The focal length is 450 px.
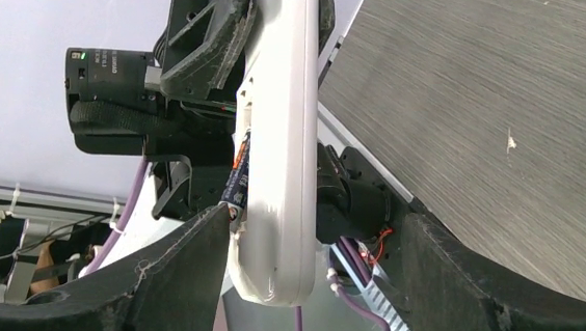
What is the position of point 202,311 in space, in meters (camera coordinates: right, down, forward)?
(-0.024, 0.038, 0.119)

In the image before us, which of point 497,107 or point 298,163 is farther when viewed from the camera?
point 497,107

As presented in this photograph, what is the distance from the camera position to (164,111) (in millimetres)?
303

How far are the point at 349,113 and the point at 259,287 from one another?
468mm

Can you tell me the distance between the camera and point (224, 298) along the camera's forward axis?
778mm

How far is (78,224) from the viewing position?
0.71 metres

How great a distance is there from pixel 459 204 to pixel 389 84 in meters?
0.18

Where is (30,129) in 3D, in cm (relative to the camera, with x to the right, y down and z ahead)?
(-35.0, -4.8, 62.2)

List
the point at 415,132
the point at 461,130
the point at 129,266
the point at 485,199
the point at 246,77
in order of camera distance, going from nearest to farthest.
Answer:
the point at 129,266 → the point at 246,77 → the point at 485,199 → the point at 461,130 → the point at 415,132

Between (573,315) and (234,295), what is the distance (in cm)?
73.0

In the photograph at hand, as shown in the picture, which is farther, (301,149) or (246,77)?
(246,77)

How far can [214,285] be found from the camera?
13.2 centimetres

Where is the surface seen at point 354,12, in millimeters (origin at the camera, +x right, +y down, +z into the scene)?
(88, -215, 631)

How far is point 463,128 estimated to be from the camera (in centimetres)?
43.0

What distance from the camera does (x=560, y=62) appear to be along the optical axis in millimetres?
359

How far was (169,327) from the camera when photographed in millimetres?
94

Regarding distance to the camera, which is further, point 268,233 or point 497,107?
point 497,107

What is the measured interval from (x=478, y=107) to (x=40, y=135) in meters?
0.56

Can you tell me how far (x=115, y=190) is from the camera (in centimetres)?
70.9

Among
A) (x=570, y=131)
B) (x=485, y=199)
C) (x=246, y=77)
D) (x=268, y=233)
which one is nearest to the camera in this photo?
(x=268, y=233)

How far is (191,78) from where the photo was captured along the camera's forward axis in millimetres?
198

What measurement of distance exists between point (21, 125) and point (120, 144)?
0.39 m

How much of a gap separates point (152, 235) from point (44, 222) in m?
0.40
